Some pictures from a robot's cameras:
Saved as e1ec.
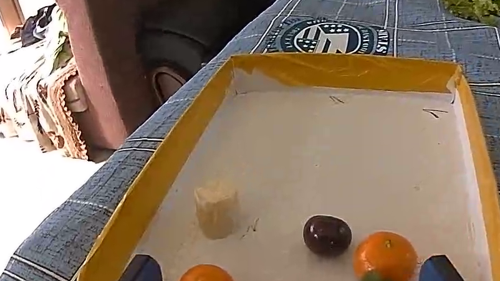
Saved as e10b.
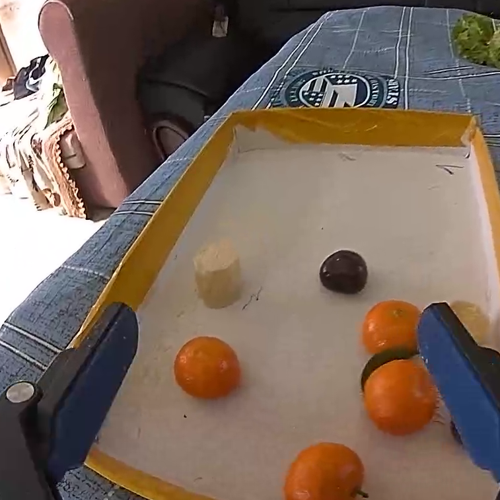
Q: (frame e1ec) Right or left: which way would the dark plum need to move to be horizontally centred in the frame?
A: Left
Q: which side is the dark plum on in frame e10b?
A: Right
